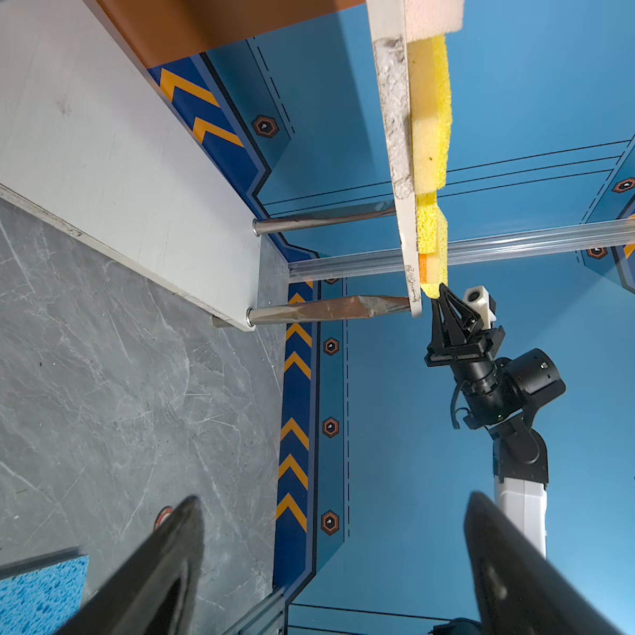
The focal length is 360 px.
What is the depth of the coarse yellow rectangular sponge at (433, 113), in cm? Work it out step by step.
Real size: about 2.2 cm
Opposite edges: (411, 115), (451, 113)
Size in pixels = sqrt((451 - 411)^2 + (115 - 113)^2) = 40 px
Depth = focal length * real size / size in pixels = 360 * 2.2 / 40 = 19.8 cm
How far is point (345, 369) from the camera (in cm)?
93.6
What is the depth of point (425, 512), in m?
0.784
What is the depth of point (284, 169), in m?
0.713
